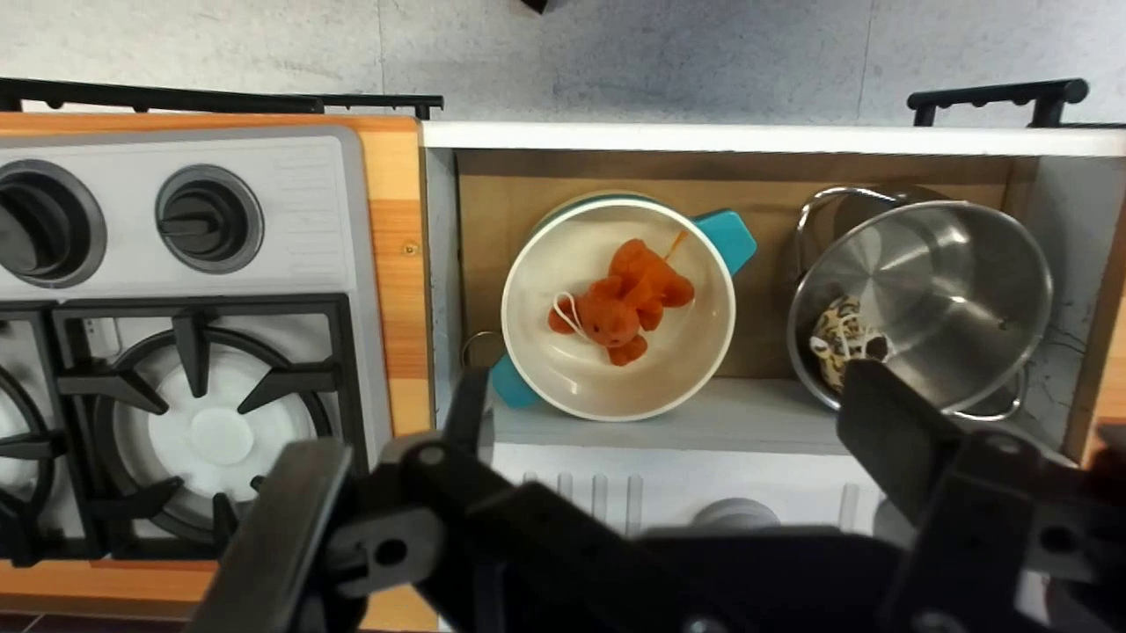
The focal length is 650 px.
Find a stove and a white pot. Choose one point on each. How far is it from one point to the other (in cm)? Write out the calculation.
Stove: pixel (212, 440), depth ~ 33.7 cm
White pot: pixel (686, 365), depth ~ 35.6 cm
Gap in the image plane ~ 25.4 cm
Depth gap = 35.6 - 33.7 = 1.9 cm
Total distance = sqrt(gap in the image plane**2 + depth gap**2) = sqrt(25.4**2 + 1.9**2) = 25.5 cm
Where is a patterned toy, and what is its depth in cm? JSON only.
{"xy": [840, 338], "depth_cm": 35.8}
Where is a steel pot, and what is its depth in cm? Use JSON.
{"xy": [959, 265], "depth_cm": 35.0}
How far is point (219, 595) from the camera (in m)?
0.079
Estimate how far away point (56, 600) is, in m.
0.357
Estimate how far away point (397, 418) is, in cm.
33.5
